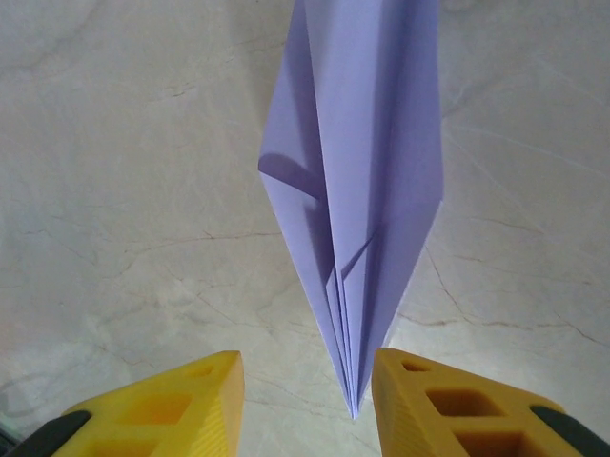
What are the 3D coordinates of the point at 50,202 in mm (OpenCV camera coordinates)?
(-187, -21, 277)

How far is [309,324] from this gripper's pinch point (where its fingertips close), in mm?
100

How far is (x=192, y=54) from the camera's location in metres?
0.193

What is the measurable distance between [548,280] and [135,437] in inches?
5.69

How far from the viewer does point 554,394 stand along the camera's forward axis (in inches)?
5.76

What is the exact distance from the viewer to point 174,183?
0.216 meters

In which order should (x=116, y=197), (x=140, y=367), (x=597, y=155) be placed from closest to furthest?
(x=597, y=155) → (x=116, y=197) → (x=140, y=367)

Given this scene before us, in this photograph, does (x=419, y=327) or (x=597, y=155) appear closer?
(x=597, y=155)

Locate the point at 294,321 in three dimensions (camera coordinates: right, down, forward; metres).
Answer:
(-0.004, 0.048, 0.196)

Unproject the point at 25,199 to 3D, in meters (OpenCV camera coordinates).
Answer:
(-0.216, -0.024, 0.291)

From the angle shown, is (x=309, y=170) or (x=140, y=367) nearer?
(x=309, y=170)

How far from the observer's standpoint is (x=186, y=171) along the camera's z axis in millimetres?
210

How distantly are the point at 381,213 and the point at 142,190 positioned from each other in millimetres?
152

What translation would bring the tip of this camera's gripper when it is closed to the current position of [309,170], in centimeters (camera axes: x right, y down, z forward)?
(0.2, -5.7, 4.9)

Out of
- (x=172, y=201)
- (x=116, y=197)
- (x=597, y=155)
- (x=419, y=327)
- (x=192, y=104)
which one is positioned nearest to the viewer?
(x=597, y=155)

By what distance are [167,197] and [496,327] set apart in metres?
0.182

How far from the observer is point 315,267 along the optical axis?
14.9cm

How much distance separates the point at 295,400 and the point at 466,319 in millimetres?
105

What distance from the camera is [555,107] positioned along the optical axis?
0.421 feet

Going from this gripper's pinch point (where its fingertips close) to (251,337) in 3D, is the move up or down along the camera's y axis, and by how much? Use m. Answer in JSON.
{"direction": "down", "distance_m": 0.026}

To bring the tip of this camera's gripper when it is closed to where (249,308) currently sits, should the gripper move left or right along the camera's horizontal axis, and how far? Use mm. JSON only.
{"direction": "left", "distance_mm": 30}

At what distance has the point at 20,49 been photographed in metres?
0.257

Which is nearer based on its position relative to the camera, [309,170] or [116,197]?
[309,170]

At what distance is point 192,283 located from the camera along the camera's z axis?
0.738 ft

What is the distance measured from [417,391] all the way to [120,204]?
0.225 metres

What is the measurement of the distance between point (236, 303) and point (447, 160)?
0.437 ft

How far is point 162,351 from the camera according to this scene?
250 mm
